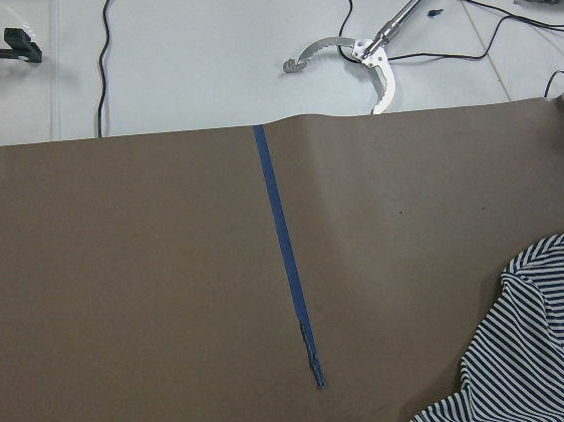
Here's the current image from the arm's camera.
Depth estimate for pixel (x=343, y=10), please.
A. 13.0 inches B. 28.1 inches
B
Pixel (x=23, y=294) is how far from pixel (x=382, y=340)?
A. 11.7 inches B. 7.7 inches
A
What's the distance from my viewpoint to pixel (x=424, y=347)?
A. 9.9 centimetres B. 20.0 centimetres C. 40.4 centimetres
C
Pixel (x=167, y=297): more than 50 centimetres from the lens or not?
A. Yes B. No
B
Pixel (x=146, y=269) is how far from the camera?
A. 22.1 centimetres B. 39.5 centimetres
B
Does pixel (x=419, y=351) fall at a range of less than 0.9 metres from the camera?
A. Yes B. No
A
